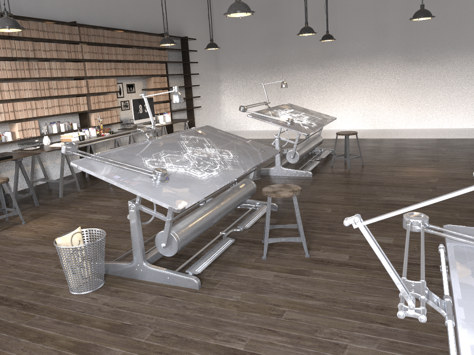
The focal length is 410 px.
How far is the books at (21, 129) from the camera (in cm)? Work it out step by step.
Edge pixels: (19, 122), (21, 138)
Actual size ~ 22.7 cm
Size in the image = sqrt((21 - 19)**2 + (138 - 122)**2) = 16 px
Distance = focal length * actual size / size in the image = 410 * 22.7 / 16 = 581.7 cm
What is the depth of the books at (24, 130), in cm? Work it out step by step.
Edge pixels: (24, 121), (25, 137)
Actual size ~ 22.9 cm
Size in the image = sqrt((25 - 24)**2 + (137 - 121)**2) = 16 px
Distance = focal length * actual size / size in the image = 410 * 22.9 / 16 = 586.8 cm
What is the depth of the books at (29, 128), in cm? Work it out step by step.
Edge pixels: (28, 121), (30, 137)
Actual size ~ 22.9 cm
Size in the image = sqrt((30 - 28)**2 + (137 - 121)**2) = 16 px
Distance = focal length * actual size / size in the image = 410 * 22.9 / 16 = 586.8 cm
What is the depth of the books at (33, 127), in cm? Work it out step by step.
Edge pixels: (31, 120), (34, 136)
Actual size ~ 23.5 cm
Size in the image = sqrt((34 - 31)**2 + (136 - 120)**2) = 16 px
Distance = focal length * actual size / size in the image = 410 * 23.5 / 16 = 602.2 cm
